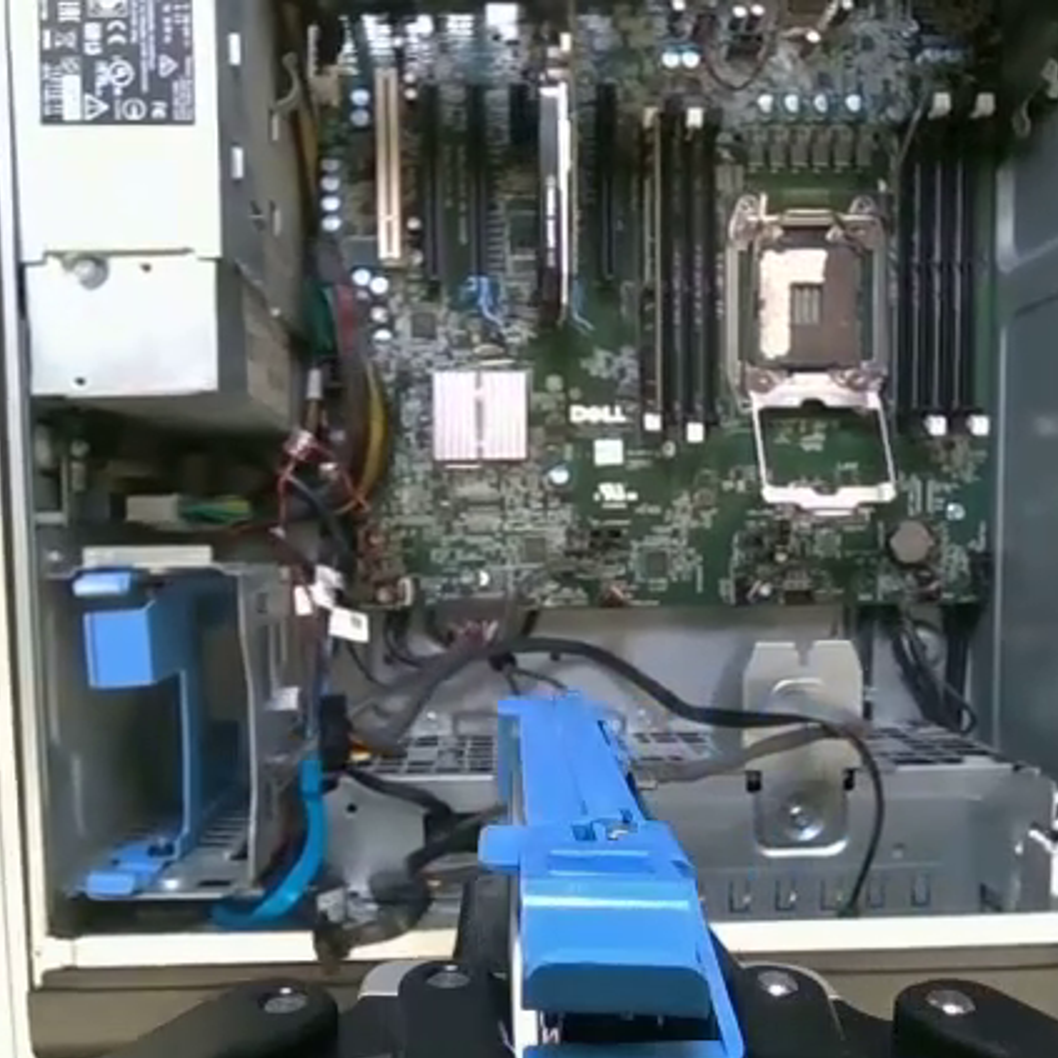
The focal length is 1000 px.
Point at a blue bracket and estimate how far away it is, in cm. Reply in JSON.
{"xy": [616, 944], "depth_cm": 10.4}
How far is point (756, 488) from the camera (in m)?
0.487
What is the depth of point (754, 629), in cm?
50.2
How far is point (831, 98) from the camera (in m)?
0.472
